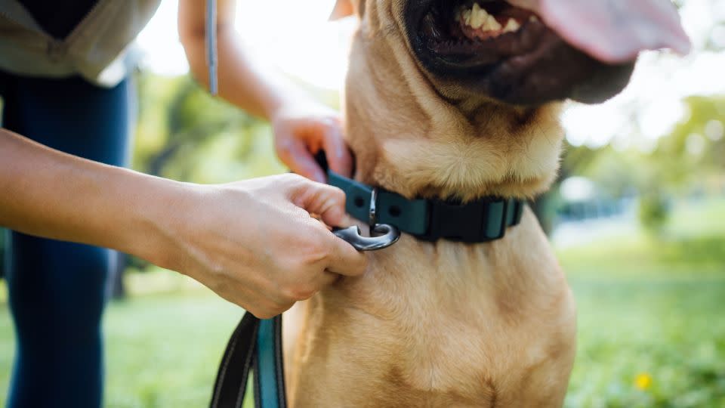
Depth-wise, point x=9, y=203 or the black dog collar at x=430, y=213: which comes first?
Point x=9, y=203
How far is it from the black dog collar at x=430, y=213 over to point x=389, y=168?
3.8 cm
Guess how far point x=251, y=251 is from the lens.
41.9 cm
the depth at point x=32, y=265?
58.1 cm
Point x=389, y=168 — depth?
51.7 cm
